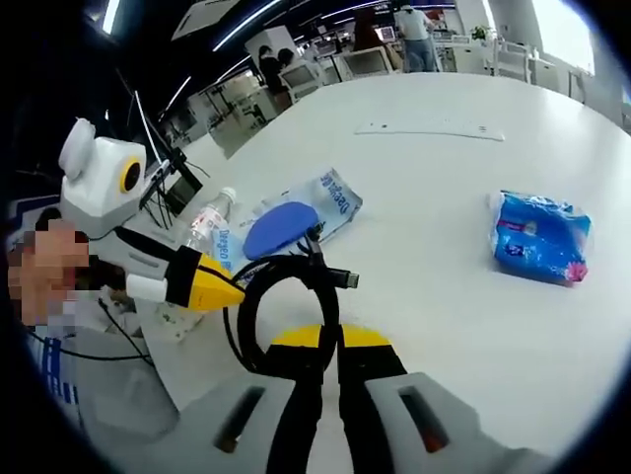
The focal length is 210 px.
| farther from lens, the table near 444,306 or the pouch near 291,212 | the pouch |
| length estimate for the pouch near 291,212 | 11.2 cm |
